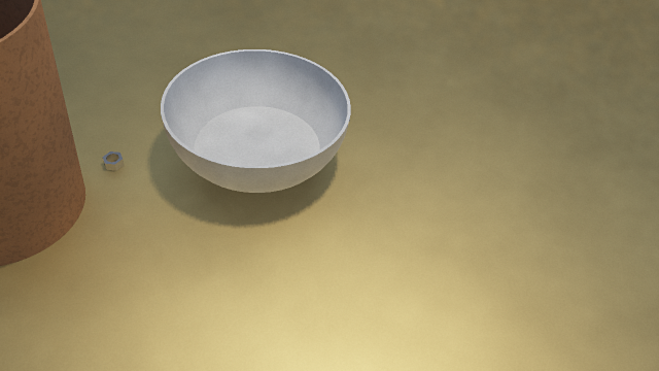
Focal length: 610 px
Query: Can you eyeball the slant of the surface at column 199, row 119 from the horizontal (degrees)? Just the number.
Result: 50
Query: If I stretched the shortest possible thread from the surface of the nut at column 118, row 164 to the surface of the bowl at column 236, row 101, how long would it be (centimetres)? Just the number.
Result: 3.1
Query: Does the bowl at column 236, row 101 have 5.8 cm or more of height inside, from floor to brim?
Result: Nope
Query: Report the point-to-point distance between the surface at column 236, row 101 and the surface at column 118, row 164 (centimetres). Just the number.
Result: 7.9
